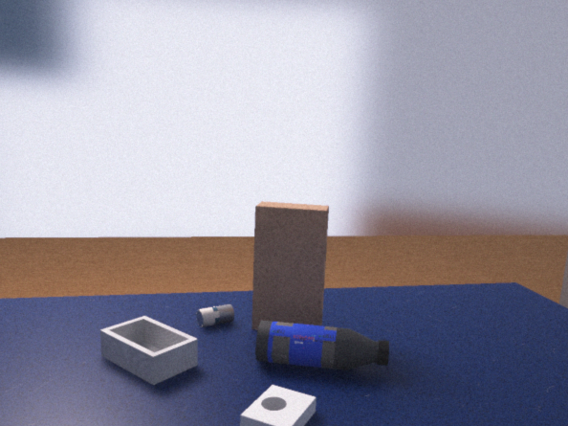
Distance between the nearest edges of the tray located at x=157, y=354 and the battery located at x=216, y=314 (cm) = 7.6
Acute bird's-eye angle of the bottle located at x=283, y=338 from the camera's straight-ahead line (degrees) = 81
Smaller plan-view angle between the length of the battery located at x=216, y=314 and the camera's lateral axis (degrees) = 31
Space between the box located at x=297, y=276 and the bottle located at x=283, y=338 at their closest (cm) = 6.3
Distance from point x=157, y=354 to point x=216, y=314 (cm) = 17.0
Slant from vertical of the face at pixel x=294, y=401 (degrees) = 90
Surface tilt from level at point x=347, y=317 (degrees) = 0
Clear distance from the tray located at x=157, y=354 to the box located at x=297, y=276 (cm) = 12.5
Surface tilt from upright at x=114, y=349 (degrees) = 0
